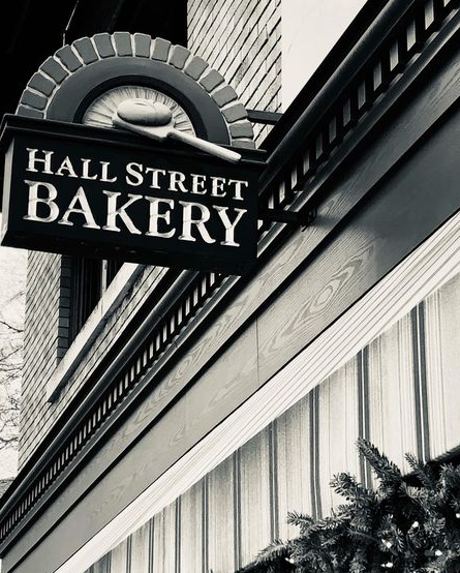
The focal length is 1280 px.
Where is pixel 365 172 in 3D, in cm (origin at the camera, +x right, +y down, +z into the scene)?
(51, -43, 485)

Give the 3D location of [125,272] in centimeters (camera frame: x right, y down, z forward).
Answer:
(-73, -10, 887)

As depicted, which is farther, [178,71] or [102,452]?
[102,452]

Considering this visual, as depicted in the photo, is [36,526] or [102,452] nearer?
[102,452]

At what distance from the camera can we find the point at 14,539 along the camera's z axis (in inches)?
426

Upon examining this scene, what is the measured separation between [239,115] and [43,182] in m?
0.96

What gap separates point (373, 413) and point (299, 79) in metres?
2.01

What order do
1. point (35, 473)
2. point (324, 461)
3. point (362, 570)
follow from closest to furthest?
1. point (362, 570)
2. point (324, 461)
3. point (35, 473)

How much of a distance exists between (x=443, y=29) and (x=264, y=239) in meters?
1.67

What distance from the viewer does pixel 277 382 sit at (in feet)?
17.8

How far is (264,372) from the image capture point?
5745mm

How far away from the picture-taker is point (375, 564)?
402cm

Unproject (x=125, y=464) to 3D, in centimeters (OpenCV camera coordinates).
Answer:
(-65, 111, 797)

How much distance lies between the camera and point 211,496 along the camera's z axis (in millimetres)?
5992

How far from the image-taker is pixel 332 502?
4.67 metres

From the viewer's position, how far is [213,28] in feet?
25.1

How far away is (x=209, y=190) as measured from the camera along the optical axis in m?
5.17

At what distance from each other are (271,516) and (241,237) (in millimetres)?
1165

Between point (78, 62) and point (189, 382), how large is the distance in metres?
2.04

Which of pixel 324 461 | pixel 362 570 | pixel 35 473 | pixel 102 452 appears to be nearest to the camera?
pixel 362 570

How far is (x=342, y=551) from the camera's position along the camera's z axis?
422 cm

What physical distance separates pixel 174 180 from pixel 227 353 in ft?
4.52

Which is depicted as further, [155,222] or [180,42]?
[180,42]
